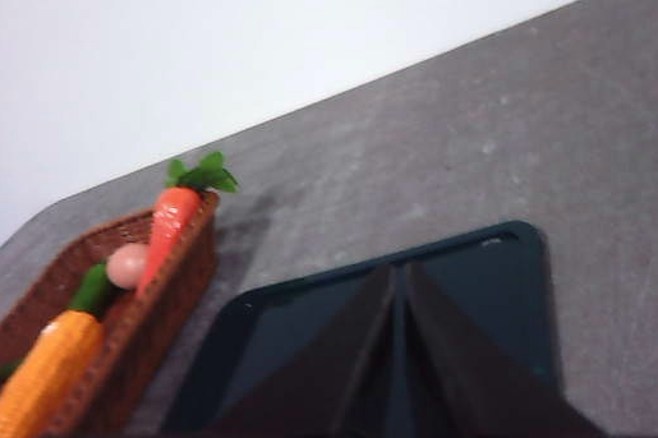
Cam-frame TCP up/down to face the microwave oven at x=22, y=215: not in the image
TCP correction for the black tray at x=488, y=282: right 5.9 centimeters and down 14.8 centimeters
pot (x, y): can't see any pot
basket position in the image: x=129, y=327
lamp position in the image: no lamp in view
